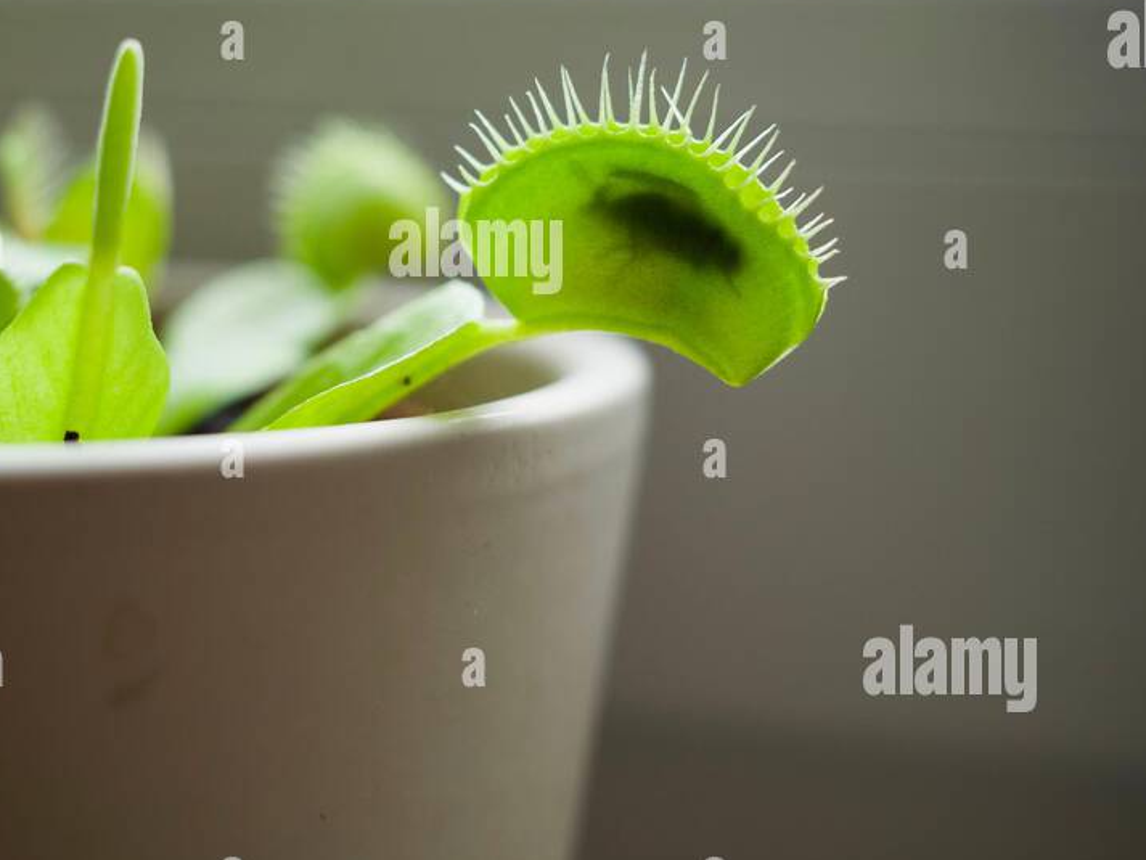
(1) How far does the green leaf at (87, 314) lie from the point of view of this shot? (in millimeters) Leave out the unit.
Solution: 167
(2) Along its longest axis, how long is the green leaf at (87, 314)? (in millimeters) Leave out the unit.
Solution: 25
